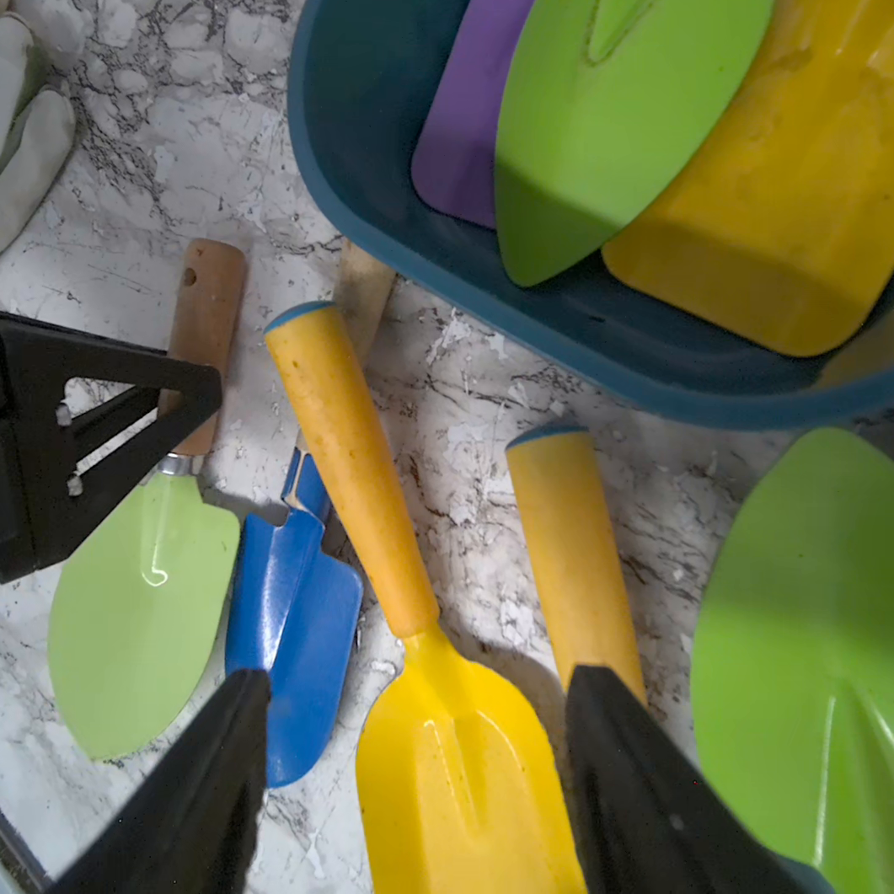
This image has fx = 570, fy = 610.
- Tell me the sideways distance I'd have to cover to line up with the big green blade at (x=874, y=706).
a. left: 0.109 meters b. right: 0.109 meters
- b.
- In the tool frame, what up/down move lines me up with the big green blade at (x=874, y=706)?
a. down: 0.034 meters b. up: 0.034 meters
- a.
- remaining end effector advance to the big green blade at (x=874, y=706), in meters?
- 0.025 meters.
